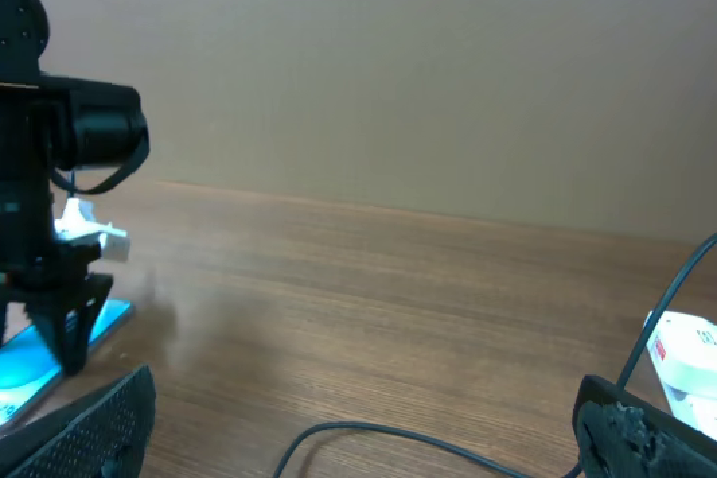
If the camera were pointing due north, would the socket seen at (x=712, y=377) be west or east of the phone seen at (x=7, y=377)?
east

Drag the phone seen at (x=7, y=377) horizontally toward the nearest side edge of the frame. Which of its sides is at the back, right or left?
right

